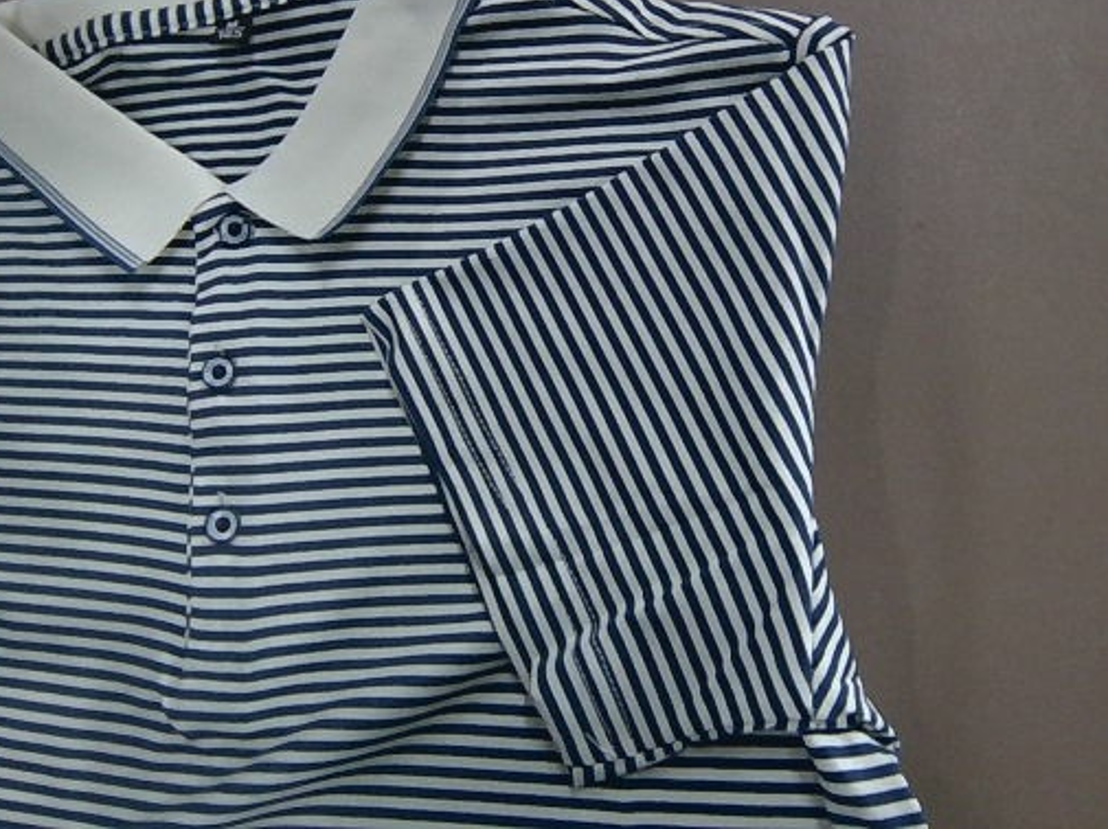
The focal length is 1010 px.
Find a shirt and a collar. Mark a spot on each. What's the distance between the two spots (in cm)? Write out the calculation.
Shirt: pixel (345, 301), depth: about 34.4 cm
Collar: pixel (121, 183), depth: about 35.6 cm
Offset in the image plane: about 9.1 cm
Depth offset = 35.6 - 34.4 = 1.2 cm
Distance = sqrt(offset in the image plane^2 + depth offset^2) = sqrt(9.1^2 + 1.2^2) = 9.2 cm
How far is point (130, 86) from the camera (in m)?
0.372
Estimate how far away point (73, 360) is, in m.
0.353
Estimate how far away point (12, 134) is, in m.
0.363
